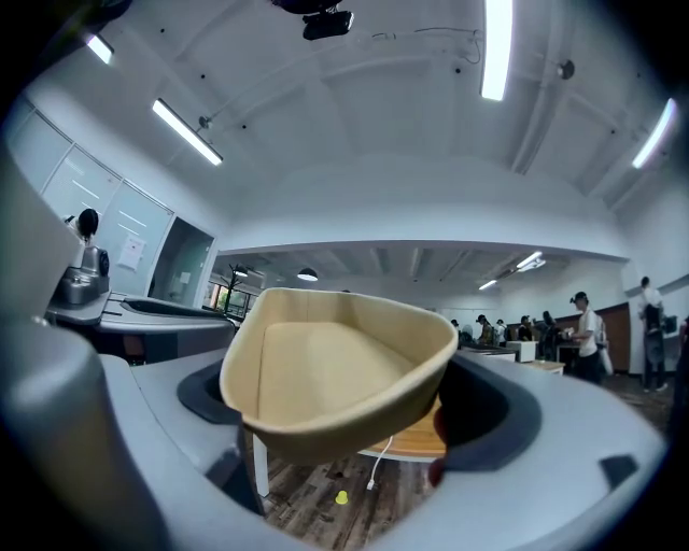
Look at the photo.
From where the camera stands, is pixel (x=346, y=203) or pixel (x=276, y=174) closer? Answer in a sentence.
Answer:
Out of pixel (x=346, y=203) and pixel (x=276, y=174), closest to the camera is pixel (x=346, y=203).
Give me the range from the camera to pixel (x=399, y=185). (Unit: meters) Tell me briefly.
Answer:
By my estimate, pixel (x=399, y=185) is 2.05 meters from the camera.
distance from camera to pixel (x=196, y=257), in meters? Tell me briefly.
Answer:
In camera coordinates, pixel (x=196, y=257) has a depth of 2.68 meters.
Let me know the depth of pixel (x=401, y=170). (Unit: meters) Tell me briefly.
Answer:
Pixel (x=401, y=170) lies at roughly 2.12 meters from the camera.
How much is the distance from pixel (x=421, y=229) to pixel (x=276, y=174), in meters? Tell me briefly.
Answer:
From pixel (x=421, y=229) to pixel (x=276, y=174) it is 2.91 meters.
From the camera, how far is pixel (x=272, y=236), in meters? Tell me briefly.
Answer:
Pixel (x=272, y=236) is at a depth of 2.50 meters.
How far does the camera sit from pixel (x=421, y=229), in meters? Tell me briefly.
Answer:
The range from the camera to pixel (x=421, y=229) is 1.77 meters.
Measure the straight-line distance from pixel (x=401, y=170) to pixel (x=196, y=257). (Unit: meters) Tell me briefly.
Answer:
The Euclidean distance from pixel (x=401, y=170) to pixel (x=196, y=257) measures 4.16 meters.
